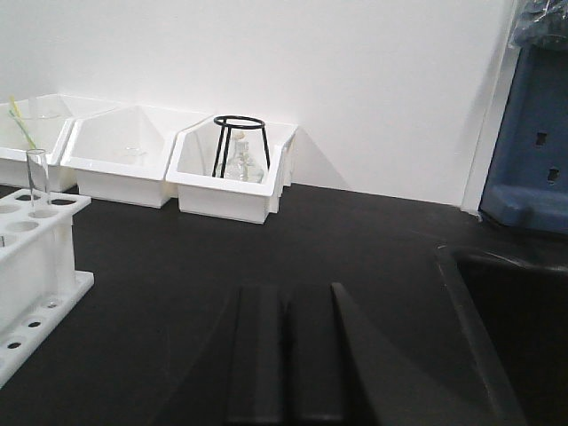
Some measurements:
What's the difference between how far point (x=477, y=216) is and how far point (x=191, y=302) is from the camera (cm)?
31.6 centimeters.

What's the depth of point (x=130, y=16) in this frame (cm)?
78.8 centimeters.

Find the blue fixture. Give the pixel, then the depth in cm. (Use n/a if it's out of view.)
(x=532, y=151), 73.5 centimeters

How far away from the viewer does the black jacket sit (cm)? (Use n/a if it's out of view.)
n/a

